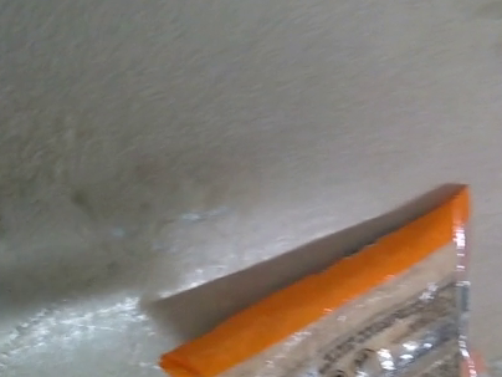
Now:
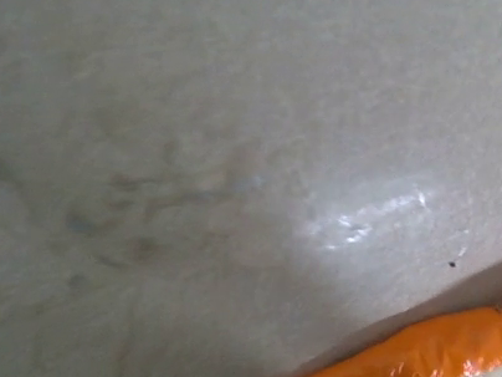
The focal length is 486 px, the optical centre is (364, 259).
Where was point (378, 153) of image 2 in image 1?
[297, 192]
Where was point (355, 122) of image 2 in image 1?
[284, 174]
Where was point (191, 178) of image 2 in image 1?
[186, 205]
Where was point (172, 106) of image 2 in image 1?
[178, 164]
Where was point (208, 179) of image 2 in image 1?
[195, 206]
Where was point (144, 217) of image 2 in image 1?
[157, 227]
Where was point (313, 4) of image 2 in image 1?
[260, 110]
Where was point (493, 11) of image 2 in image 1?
[365, 112]
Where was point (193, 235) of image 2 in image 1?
[184, 239]
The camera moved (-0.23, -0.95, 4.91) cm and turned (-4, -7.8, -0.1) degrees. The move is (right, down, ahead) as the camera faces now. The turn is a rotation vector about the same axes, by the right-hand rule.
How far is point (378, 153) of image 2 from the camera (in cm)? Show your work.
Same point in image 1: (297, 192)
Lens distortion: small
Corrected for the turn = (297, 192) rotated by (4, 7.8, 0.1) degrees = (363, 158)
Parallax in x = 363 - 378 = -15 px
Pixels from centre = 363 - 364 = -1 px
Depth = (focal length * move right - pixels from centre * move ahead) / parallax = (486 * (-0.23) - (-1) * 4.91) / (-15) = (-111.78 - (-4.91)) / (-15) = -106.87 / (-15) = 7.1 cm
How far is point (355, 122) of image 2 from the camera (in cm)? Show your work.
Same point in image 1: (284, 174)
Lens distortion: small
Corrected for the turn = (284, 174) rotated by (4, 7.8, 0.1) degrees = (350, 140)
Parallax in y = 140 - 122 = 18 px
Pixels from centre = 140 - 259 = -119 px
Depth = (focal length * move down - pixels from centre * move ahead) / parallax = (486 * (-0.95) - (-119) * 4.91) / 18 = (-461.7 - (-584.29)) / 18 = 122.59 / 18 = 6.8 cm
